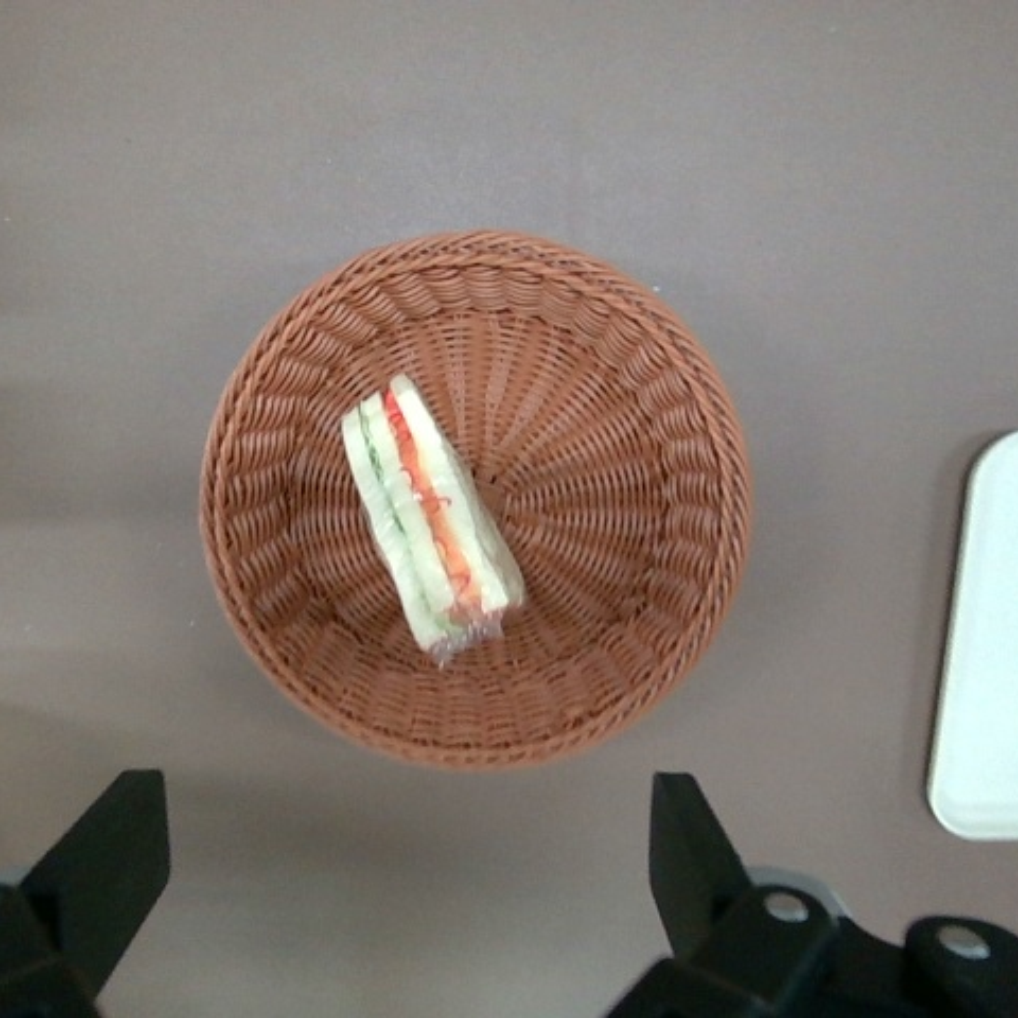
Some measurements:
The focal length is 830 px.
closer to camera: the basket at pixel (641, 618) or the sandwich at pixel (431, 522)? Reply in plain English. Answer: Between the basket at pixel (641, 618) and the sandwich at pixel (431, 522), the lens is nearest to the sandwich.
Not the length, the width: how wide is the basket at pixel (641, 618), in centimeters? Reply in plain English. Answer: The true width of the basket at pixel (641, 618) is 29.2 cm.
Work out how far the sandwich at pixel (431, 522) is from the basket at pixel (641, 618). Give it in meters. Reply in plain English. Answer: The sandwich at pixel (431, 522) and the basket at pixel (641, 618) sit about 0.156 m from each other.
